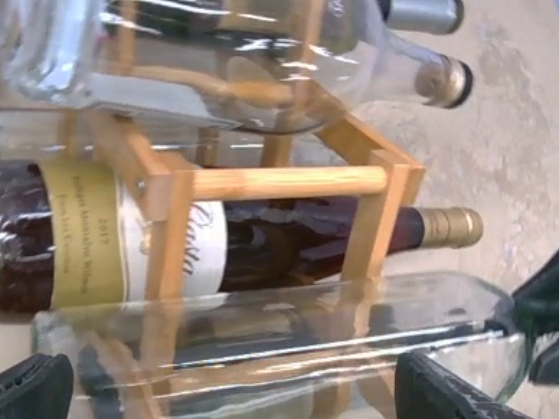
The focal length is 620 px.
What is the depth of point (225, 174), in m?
0.244
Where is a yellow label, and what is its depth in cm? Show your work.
Position in the image: (81, 183)
Opposite edges: (54, 235), (120, 229)
Size in pixels = √((120 − 54)² + (235 − 229)²) = 66 px
Real size ≈ 2.7 cm
Depth = focal length × real size ÷ size in pixels = 620 × 2.7 ÷ 66 = 25.4 cm
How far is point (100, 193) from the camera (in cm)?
26.5
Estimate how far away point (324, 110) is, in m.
0.285
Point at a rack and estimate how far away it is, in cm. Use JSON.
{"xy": [166, 183], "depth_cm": 22.7}
